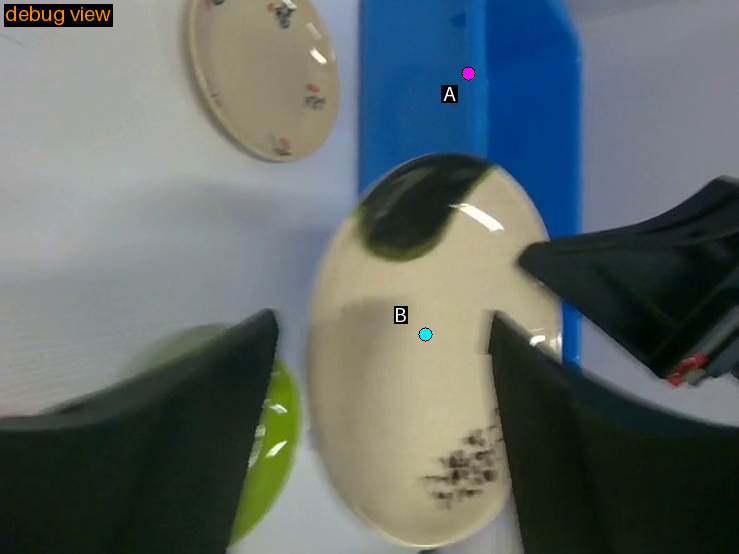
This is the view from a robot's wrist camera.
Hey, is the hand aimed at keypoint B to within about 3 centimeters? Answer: no
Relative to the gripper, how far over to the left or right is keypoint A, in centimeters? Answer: I'd say 6.0 centimeters right.
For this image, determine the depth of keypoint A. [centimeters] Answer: Estimated at 39.9 centimeters.
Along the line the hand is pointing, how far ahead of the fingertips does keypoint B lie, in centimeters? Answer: About 2.0 centimeters.
